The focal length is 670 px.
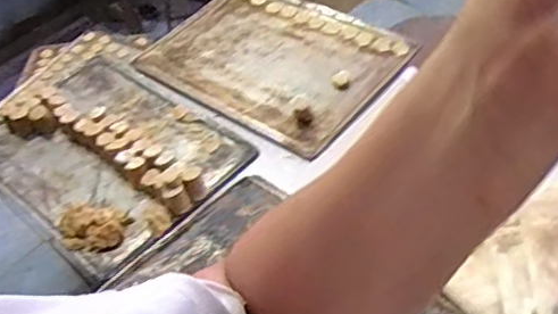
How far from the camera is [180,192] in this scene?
1.013m

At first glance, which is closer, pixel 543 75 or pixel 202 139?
pixel 543 75

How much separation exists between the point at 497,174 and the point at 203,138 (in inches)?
36.60

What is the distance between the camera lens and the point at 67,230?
99.9 cm

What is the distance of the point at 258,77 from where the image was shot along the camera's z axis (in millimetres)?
1237

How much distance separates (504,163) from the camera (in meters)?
0.226

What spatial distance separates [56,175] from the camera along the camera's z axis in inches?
43.37

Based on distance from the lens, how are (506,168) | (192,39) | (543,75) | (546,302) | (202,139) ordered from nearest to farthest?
(543,75) < (506,168) < (546,302) < (202,139) < (192,39)

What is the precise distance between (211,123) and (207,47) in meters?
0.205

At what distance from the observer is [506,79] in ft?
0.698

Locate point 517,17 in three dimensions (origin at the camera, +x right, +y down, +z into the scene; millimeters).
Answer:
(73, -42, 205)

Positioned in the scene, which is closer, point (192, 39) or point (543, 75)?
point (543, 75)

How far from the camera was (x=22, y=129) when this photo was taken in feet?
3.828

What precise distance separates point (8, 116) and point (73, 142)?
0.131 meters

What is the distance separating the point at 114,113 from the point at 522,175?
1.010 metres

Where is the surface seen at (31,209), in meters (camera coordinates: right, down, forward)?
(-0.392, 0.084, 1.045)

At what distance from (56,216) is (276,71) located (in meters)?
0.477

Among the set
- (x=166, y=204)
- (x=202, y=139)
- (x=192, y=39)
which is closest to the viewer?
(x=166, y=204)

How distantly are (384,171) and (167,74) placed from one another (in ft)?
3.335

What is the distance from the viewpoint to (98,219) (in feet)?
3.276

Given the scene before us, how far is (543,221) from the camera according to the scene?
2.866 feet

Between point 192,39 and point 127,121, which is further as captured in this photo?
point 192,39

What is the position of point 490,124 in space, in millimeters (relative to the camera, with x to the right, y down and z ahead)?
(69, -11, 221)
